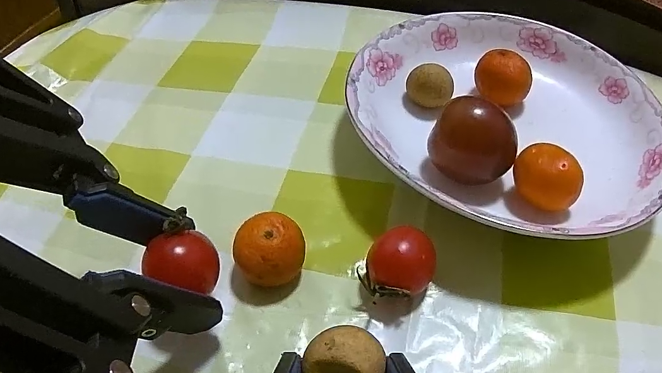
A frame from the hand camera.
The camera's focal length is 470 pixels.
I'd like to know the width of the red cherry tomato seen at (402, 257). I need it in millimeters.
Best guess: 27 mm.
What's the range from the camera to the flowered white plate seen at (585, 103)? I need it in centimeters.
Estimated at 25.3 cm.
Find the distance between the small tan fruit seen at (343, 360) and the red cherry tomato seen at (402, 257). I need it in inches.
They're about 2.2 in apart.
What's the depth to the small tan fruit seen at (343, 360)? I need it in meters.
The small tan fruit seen at (343, 360) sits about 0.141 m away.
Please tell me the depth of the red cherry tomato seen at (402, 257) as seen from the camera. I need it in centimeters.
Looks like 18.2 cm.
